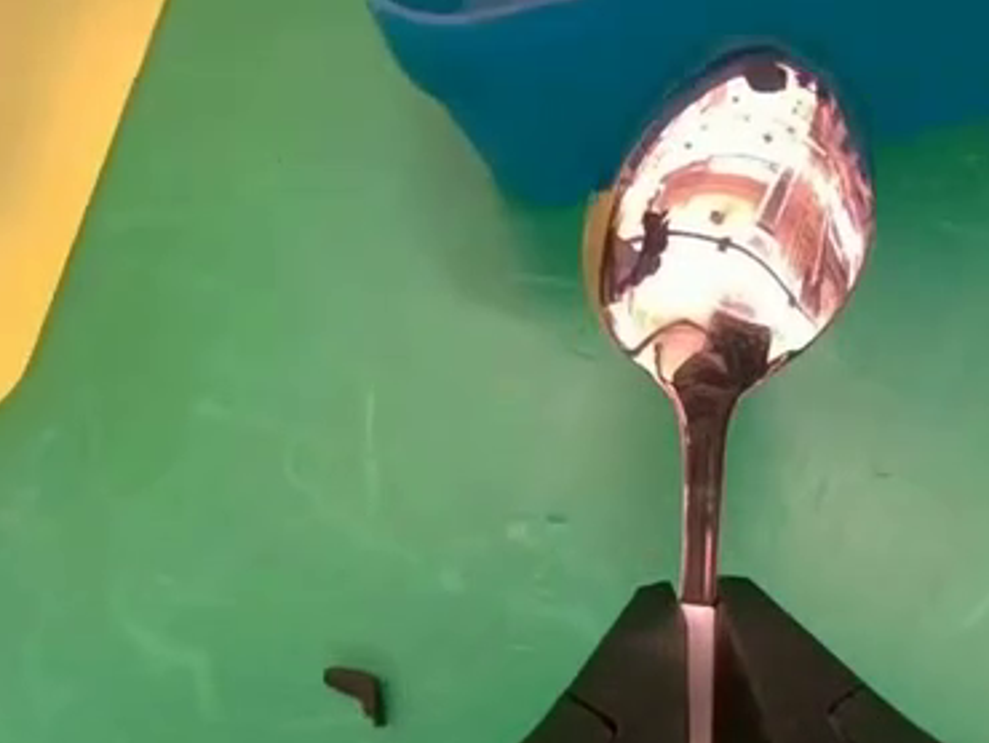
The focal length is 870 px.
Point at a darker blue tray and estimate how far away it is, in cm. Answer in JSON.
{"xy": [551, 68], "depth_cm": 14.1}
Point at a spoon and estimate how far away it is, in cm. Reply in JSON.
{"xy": [733, 209], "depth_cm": 10.7}
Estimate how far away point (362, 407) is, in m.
0.186
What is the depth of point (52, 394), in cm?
19.4
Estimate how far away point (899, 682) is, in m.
0.164
